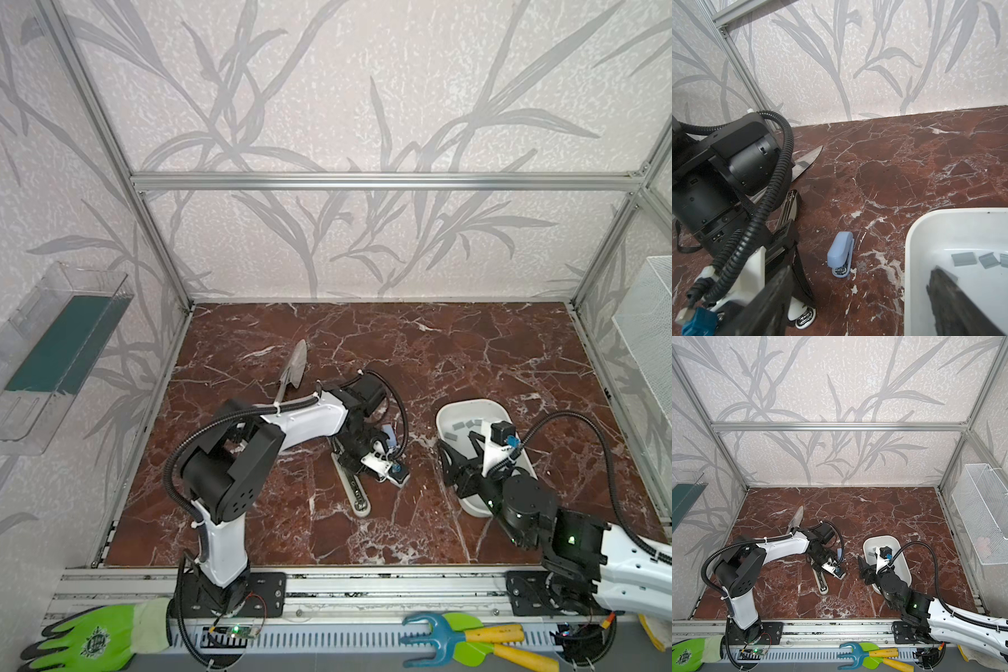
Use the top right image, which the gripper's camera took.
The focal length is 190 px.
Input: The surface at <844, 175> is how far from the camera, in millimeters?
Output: 460 mm or so.
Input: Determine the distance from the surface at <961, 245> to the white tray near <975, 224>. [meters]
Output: They're about 0.038 m apart.
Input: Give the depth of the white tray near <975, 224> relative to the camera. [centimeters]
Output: It's about 21.7 cm away.
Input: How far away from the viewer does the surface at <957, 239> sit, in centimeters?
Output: Maybe 23.6 cm.
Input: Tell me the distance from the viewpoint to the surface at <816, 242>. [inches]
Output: That's 13.5 in.
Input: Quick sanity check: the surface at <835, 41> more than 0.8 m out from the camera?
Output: no
